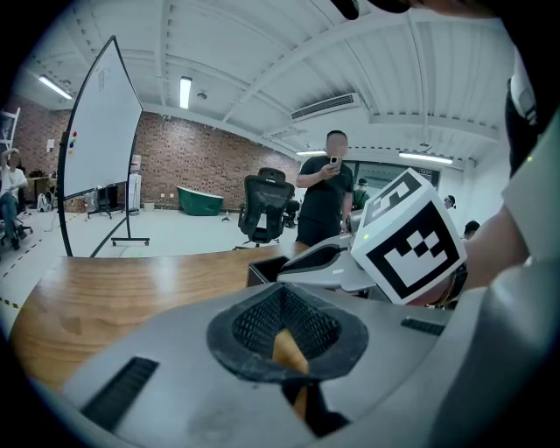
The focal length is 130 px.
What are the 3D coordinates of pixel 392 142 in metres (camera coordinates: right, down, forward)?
(3.080, -2.211, 2.699)

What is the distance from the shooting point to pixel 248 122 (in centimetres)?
353.2

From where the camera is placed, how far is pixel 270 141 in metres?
4.560

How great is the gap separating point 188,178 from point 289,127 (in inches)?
124.48

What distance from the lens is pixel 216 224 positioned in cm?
297.8

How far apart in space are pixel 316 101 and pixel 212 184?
356.6cm

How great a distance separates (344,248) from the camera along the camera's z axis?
0.147 meters

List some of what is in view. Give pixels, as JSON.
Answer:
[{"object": "holder", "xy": [262, 273]}]

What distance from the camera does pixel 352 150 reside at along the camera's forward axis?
410.2 centimetres

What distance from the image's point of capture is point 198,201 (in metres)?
3.089

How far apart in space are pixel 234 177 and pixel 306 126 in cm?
271.5

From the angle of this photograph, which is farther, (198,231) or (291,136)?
(291,136)

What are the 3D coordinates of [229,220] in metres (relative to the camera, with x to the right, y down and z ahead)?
(-1.423, -0.018, 3.490)

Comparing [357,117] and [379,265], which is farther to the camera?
[357,117]

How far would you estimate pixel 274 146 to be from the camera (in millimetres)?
4749

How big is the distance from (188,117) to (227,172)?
6.654ft

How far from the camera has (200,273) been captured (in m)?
0.324
